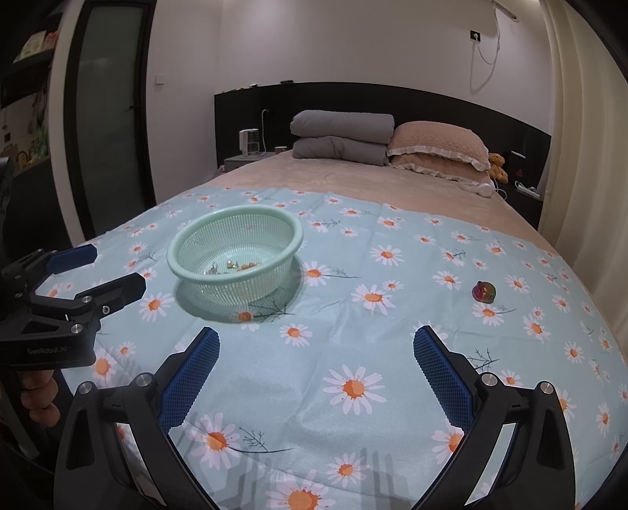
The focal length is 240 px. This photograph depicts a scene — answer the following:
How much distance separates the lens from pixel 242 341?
0.268 m

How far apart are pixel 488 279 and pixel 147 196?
6.792 ft

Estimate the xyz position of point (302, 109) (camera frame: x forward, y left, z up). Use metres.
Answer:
(1.650, 0.082, 1.210)

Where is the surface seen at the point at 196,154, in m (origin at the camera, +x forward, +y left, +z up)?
(1.879, 1.076, 0.987)

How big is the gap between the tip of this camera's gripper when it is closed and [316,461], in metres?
0.144

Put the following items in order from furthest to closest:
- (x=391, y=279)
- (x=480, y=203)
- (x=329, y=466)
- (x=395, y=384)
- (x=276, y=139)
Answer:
(x=276, y=139) → (x=480, y=203) → (x=391, y=279) → (x=395, y=384) → (x=329, y=466)

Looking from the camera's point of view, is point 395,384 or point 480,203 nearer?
point 395,384

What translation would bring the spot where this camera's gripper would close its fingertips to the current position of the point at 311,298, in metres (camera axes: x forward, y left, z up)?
(0.212, 0.003, -0.016)

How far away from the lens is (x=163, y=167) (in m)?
1.584

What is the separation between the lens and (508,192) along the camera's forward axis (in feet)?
3.796

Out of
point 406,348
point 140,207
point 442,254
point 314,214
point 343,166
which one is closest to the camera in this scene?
point 406,348

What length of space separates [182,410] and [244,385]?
6.97 inches

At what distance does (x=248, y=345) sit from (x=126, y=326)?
19.5 cm

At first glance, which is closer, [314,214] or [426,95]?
[314,214]

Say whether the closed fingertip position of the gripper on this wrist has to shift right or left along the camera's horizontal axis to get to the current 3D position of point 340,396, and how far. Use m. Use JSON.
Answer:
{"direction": "right", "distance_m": 0.026}

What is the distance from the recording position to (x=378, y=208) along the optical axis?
0.660m

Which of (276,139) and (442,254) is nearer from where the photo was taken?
(442,254)

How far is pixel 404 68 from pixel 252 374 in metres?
2.015

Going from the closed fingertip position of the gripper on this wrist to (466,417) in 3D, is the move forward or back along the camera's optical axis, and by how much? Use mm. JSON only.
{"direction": "back", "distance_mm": 75}

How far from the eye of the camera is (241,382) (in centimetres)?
22.4

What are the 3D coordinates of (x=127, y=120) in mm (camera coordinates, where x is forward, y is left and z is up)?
(1112, 1325, 1011)

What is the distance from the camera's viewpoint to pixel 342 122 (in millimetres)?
1259

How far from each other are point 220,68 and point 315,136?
1472 millimetres

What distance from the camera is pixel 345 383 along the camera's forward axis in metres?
0.230

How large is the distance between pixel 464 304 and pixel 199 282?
0.381 meters

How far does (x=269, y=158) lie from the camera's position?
136.7cm

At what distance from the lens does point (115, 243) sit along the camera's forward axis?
0.461m
